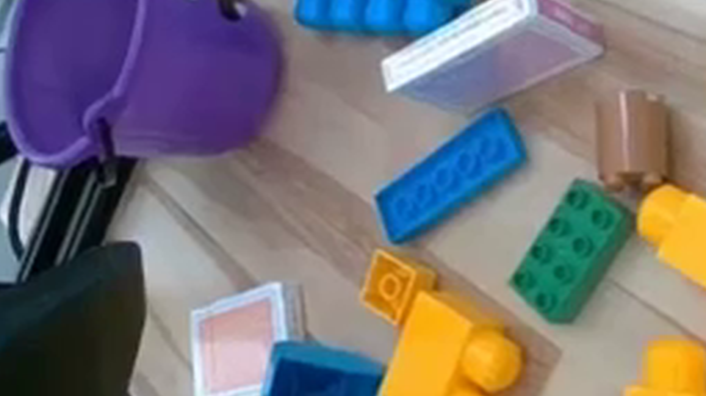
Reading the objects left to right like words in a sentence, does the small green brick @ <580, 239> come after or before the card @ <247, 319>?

after

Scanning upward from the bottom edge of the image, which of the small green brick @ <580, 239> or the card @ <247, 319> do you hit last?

the small green brick

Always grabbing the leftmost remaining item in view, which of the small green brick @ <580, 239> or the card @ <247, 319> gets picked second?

the small green brick

